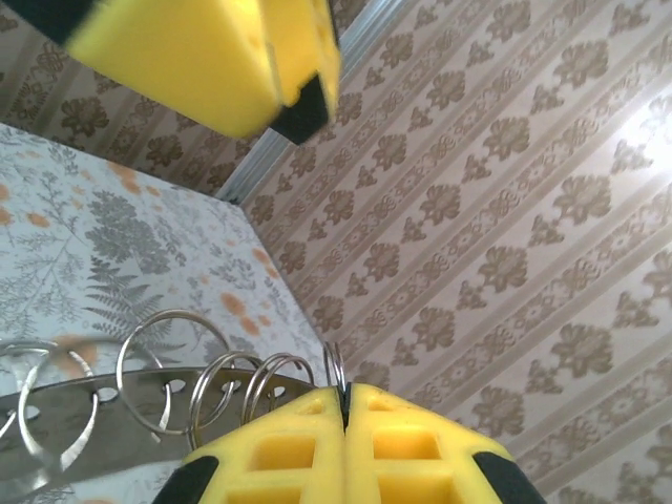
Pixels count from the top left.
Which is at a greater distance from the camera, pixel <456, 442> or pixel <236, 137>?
Pixel <236, 137> is further.
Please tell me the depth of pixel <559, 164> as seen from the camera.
22.2 inches or so.
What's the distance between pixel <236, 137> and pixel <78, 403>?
Straight line: 12.3 inches.
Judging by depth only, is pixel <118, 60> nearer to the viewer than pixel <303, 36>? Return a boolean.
True
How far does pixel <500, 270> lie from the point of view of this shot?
Roughly 23.0 inches.
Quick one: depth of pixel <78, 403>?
The camera is 12.2 inches from pixel <78, 403>.
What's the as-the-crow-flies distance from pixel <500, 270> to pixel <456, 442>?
22.0 inches
